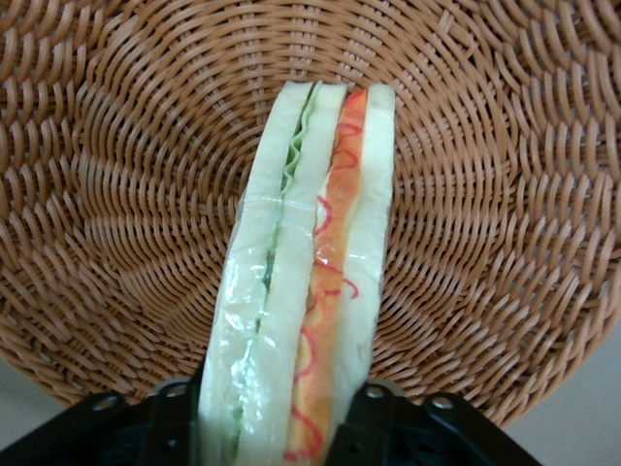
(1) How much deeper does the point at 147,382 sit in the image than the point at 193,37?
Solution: 4.3cm
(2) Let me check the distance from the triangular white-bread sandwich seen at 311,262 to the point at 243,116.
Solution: 9.2cm
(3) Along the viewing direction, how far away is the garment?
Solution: I can't see the garment here.
